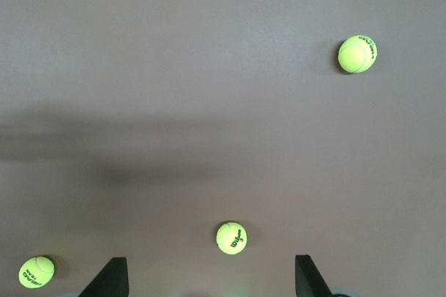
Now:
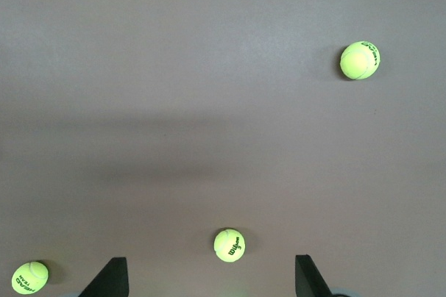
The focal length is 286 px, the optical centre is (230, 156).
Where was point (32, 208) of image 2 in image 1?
[37, 204]
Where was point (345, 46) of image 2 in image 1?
[343, 40]
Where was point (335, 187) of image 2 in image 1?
[335, 180]
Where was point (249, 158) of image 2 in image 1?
[250, 152]
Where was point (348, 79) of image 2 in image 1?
[346, 72]
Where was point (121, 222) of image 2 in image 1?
[124, 216]
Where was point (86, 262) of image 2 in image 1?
[91, 256]
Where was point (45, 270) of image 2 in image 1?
[52, 265]
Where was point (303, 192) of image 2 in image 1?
[303, 185]
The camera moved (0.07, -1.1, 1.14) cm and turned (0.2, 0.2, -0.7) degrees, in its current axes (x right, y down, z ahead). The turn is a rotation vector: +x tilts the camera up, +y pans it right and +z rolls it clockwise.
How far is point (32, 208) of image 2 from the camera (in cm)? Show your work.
Match in image 1: (37, 204)
Lens distortion: small
Without the rotation = (37, 204) rotated by (-0.2, -0.2, 0.7) degrees = (35, 203)
Parallax in y = 203 - 208 = -5 px, too small to triangulate
Depth by eye ≈ 63.7 cm
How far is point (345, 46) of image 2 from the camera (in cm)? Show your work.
Match in image 1: (343, 40)
Lens distortion: small
Without the rotation = (343, 40) rotated by (-0.2, -0.2, 0.7) degrees = (343, 43)
Parallax in y = 43 - 46 = -3 px, too small to triangulate
Depth by eye ≈ 54.4 cm
